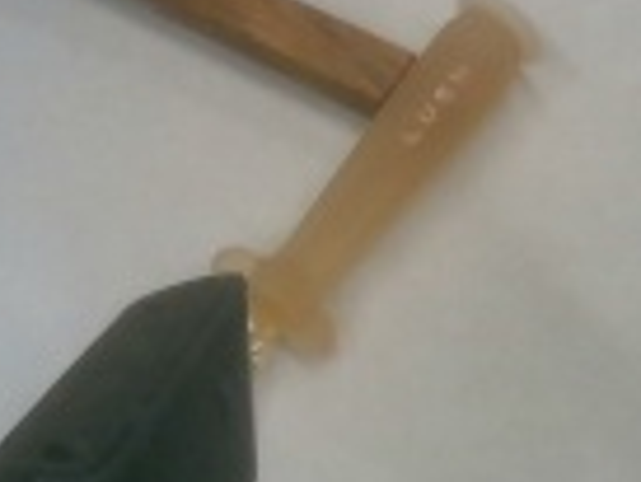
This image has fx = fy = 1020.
How far is the point at (x=339, y=269) from where the picture was taken? Use millimetres. Reply in plain English.
=> About 195 millimeters from the camera.
Does the camera see the point at (x=105, y=49) from a shorter distance than the point at (x=531, y=376)? Write 1 for yes and 0 for no.
=> 0
The point at (x=189, y=72) is less than 320 millimeters from camera, true? Write 1 for yes and 0 for no.
=> 1
